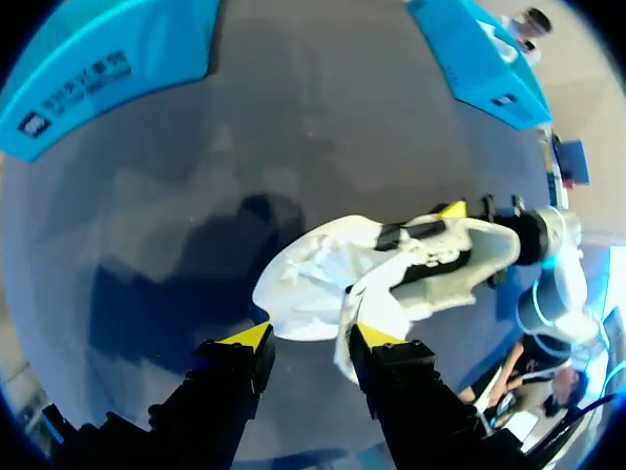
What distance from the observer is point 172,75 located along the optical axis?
0.163 m

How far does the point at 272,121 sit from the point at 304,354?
269mm

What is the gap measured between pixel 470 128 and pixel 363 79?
23.4 centimetres

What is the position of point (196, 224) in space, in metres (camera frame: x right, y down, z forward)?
(-0.117, -0.011, 0.203)

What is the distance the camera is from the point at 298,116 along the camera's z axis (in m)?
0.225

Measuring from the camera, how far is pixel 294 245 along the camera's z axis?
0.192 metres

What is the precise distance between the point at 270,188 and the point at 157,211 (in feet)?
0.412

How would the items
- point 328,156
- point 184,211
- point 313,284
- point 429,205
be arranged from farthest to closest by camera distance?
point 429,205
point 328,156
point 184,211
point 313,284

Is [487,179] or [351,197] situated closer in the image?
[351,197]

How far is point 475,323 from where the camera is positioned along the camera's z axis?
0.325m

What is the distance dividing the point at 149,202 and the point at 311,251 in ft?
0.586

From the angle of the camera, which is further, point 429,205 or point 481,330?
point 481,330

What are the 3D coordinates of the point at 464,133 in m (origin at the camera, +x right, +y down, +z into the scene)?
(0.272, -0.185, 0.300)

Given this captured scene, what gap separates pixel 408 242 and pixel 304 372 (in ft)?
0.646

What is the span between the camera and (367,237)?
192mm

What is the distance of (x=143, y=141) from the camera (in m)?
0.179

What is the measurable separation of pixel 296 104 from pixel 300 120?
0.86 inches

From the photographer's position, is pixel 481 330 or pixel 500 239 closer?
pixel 500 239

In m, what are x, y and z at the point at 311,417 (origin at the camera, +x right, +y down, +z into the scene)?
(-0.003, 0.265, 0.242)

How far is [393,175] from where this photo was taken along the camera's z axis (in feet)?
0.850

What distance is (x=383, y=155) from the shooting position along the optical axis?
0.255m

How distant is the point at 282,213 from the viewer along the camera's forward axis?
0.226 m

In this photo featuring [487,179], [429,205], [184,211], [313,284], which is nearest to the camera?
[313,284]
